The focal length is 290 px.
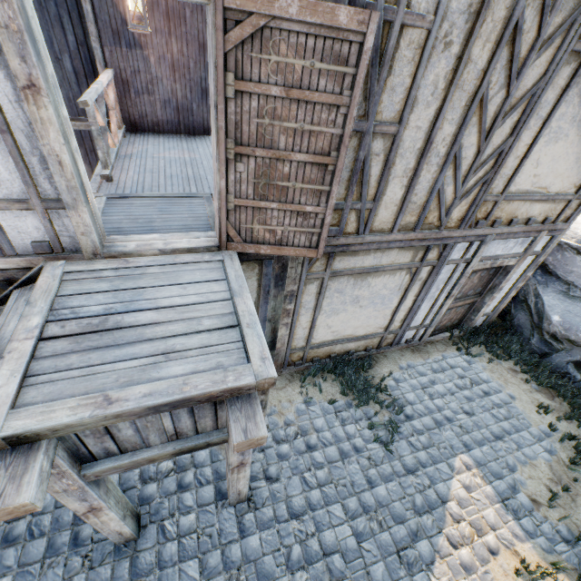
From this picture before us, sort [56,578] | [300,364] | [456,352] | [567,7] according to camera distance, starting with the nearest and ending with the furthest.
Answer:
[567,7] → [56,578] → [300,364] → [456,352]

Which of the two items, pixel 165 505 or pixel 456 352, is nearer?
pixel 165 505

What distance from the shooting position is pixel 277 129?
8.57 feet

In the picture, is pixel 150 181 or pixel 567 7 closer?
pixel 567 7

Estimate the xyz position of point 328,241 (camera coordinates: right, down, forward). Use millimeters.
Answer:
(510, -669, 3930)

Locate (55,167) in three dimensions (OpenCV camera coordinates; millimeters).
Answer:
(-1975, -1035, 2445)

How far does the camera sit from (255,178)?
2887 mm

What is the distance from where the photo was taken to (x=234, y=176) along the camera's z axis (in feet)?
9.39

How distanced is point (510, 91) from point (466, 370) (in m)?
5.32

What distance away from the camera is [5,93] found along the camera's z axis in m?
2.12

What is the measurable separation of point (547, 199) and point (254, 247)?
5.05 metres

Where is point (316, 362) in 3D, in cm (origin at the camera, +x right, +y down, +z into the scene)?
(53, 147, 592)

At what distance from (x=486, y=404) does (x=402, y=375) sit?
1682mm

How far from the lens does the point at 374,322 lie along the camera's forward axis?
5719 millimetres

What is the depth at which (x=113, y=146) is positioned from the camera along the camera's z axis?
523cm

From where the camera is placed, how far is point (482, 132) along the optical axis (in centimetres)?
360

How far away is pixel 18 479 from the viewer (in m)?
1.68

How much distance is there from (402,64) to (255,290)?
9.84 ft

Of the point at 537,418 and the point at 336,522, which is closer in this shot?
the point at 336,522

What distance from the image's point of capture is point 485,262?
553 centimetres

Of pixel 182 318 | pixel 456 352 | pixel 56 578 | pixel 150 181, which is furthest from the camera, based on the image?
pixel 456 352

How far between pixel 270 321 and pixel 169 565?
10.7 ft

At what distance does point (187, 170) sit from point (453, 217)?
469 cm
